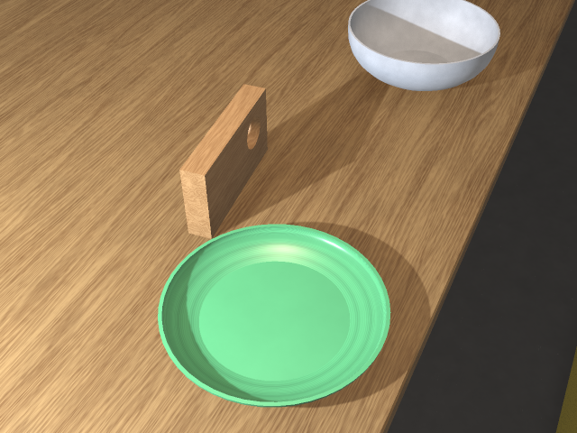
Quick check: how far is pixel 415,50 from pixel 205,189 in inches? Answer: 19 inches
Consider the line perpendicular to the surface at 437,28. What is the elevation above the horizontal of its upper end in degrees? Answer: 42 degrees
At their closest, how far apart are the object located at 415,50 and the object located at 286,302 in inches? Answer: 11 inches
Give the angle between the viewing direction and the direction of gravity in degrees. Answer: 47 degrees
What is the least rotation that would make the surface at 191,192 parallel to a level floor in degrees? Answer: 90 degrees
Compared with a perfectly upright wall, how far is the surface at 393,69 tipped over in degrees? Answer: 8 degrees
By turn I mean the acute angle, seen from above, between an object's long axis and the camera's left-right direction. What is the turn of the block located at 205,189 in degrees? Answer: 70 degrees
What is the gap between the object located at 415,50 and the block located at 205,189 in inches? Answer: 7 inches
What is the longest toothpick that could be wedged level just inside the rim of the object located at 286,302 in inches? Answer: 8 inches
